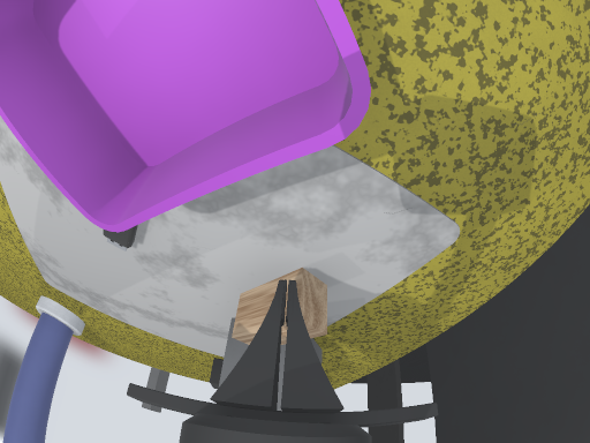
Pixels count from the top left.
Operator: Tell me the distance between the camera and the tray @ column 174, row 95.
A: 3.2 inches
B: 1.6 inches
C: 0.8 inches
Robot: A
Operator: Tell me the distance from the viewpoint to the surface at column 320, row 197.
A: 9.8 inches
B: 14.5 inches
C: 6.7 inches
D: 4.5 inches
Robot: D
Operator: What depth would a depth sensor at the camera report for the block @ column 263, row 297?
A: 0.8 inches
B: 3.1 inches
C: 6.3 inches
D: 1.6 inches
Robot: C
